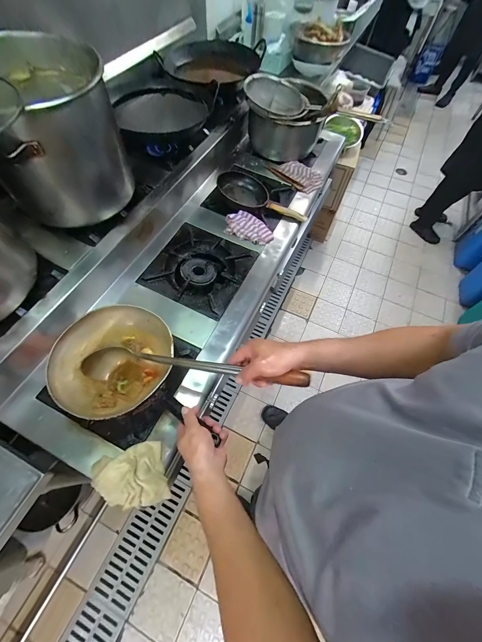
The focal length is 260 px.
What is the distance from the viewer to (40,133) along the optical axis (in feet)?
2.019

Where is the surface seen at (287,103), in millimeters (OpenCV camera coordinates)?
(197, -921, 1096)

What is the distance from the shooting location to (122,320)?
2.274ft

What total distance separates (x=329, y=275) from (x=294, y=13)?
1424 millimetres

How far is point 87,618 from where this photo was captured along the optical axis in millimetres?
1054

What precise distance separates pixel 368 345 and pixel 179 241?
0.708 m

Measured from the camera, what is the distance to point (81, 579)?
1098 mm

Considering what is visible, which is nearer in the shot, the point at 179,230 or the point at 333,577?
the point at 333,577

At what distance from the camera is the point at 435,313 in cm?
178.0

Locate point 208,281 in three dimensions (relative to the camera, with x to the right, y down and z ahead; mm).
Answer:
(-111, -134, 885)

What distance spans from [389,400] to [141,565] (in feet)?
4.704

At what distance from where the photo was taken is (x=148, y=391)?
0.641 m

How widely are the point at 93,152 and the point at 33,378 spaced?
636 mm

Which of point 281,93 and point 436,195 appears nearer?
point 281,93

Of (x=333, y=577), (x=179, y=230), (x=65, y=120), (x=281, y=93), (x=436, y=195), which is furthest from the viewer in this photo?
(x=436, y=195)

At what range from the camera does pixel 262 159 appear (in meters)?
1.165

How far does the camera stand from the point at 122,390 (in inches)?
25.15

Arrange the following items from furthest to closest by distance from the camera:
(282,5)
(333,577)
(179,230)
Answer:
(282,5) > (179,230) > (333,577)

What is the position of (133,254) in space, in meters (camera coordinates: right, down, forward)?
(-0.373, -0.230, 0.898)

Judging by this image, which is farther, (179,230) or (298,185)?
(298,185)

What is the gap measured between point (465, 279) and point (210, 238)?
189.8 centimetres

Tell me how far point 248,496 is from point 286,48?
228.3 cm

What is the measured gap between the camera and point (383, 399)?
305mm
